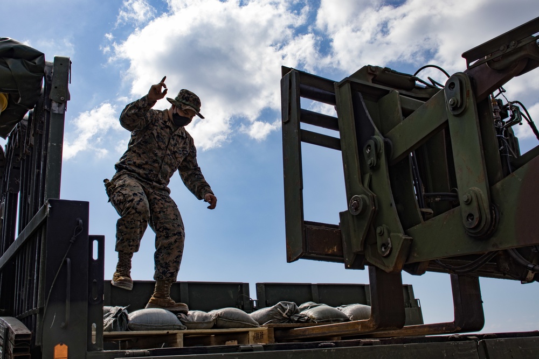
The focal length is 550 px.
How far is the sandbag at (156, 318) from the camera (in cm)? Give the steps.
Edge pixels: (127, 325), (184, 325)
True size ~ 36.3 cm
Apparent size = 184 - 127 = 57 px
Distance from the camera = focal length * true size / apparent size = 550 * 36.3 / 57 = 350.3 cm
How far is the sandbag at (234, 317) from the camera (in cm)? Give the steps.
Edge pixels: (214, 325), (259, 324)
True size ~ 30.9 cm
Apparent size = sqrt((259 - 214)**2 + (325 - 324)**2) = 45 px
Distance from the camera = focal length * true size / apparent size = 550 * 30.9 / 45 = 377.7 cm
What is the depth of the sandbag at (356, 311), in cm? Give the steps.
Edge pixels: (339, 310), (370, 306)
True size ~ 27.9 cm
Apparent size = sqrt((370 - 339)**2 + (310 - 306)**2) = 31 px
Distance from the camera = focal length * true size / apparent size = 550 * 27.9 / 31 = 495.0 cm
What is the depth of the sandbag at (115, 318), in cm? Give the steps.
Edge pixels: (115, 306), (115, 331)
True size ~ 15.8 cm
Apparent size = 331 - 306 = 25 px
Distance from the camera = focal length * true size / apparent size = 550 * 15.8 / 25 = 347.6 cm
